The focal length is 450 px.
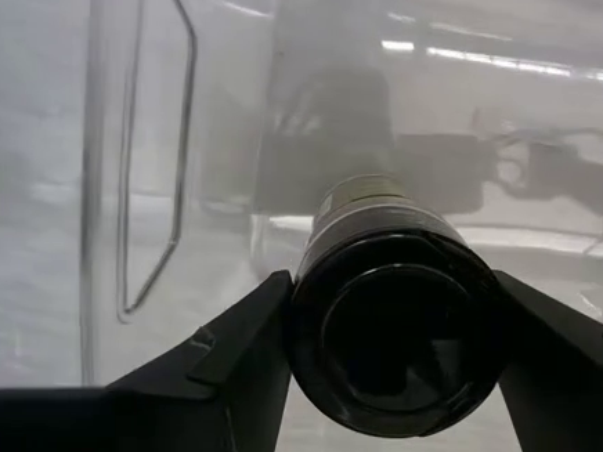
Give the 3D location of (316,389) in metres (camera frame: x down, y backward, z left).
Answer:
(0.035, -0.097, -0.003)

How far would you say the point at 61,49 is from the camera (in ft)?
0.63

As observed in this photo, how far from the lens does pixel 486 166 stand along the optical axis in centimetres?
18.5

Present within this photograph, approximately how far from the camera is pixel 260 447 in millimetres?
78

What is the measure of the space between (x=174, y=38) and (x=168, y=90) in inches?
0.83

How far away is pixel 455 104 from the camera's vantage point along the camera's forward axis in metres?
0.18

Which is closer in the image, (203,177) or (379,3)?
(379,3)

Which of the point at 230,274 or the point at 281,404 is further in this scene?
the point at 230,274

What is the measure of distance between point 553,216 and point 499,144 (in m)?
0.04

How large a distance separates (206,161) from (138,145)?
29 millimetres

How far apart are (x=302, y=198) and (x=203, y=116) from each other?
53 mm

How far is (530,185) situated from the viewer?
7.31 inches

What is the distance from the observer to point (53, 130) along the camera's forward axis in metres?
0.20

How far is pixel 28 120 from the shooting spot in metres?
0.20

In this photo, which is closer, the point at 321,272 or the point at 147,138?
the point at 321,272

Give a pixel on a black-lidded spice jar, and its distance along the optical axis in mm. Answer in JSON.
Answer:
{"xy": [393, 339], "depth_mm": 92}

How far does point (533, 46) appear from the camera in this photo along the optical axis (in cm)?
17.2

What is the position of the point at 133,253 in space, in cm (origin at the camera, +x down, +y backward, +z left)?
(1.2, -21.2, 7.5)
